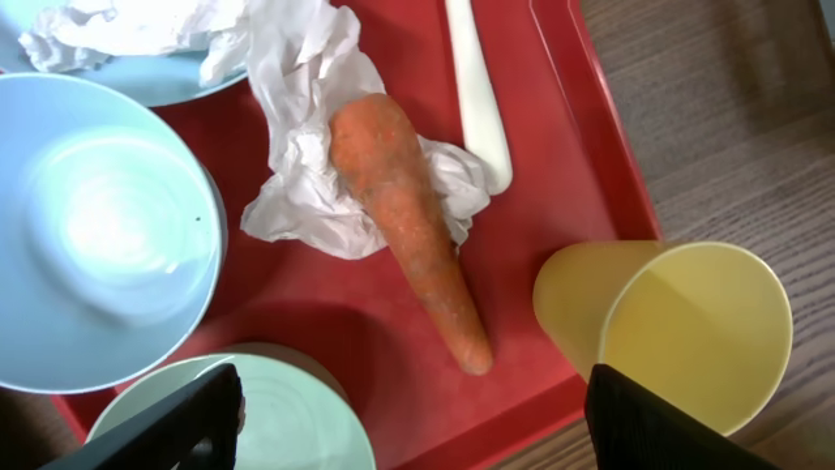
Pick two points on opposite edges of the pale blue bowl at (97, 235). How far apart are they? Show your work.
Real size ≈ 11.4 cm
Edges: (113, 92), (113, 385)
Size in the image = 385 − 92 = 293 px
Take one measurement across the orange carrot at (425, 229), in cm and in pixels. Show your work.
Real size ≈ 11.6 cm
Edges: (348, 105), (479, 317)
Size in the image = √((479 − 348)² + (317 − 105)²) = 249 px
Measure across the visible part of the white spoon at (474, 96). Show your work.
Real size ≈ 1.6 cm
Edges: (460, 100), (491, 92)
Size in the image = √((491 − 460)² + (100 − 92)²) = 32 px
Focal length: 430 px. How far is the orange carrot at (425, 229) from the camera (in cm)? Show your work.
Distance from the camera = focal length × real size ÷ size in the image = 430 × 11.6 ÷ 249 = 20.0 cm
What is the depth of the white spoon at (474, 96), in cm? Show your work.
Distance from the camera = focal length × real size ÷ size in the image = 430 × 1.6 ÷ 32 = 21.5 cm
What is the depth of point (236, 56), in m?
0.171
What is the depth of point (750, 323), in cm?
16.0
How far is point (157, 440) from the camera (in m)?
0.065
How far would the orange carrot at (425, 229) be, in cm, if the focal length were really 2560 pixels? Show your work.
Distance from the camera = focal length × real size ÷ size in the image = 2560 × 11.6 ÷ 249 = 119.3 cm
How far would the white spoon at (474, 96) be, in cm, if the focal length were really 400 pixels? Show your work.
Distance from the camera = focal length × real size ÷ size in the image = 400 × 1.6 ÷ 32 = 20.0 cm
